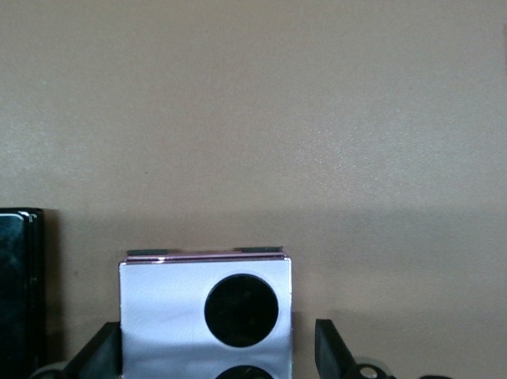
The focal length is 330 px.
Query: Would nudging the longer black phone at x=3, y=302 a little to the left in the camera's view make the gap between the longer black phone at x=3, y=302 and the gripper larger or smaller?
Result: larger
Query: To separate the lavender phone at x=205, y=322 from the longer black phone at x=3, y=302 by inserting the gripper between them, on which side of the longer black phone at x=3, y=302 does it enter in the image, left or right?
Result: right
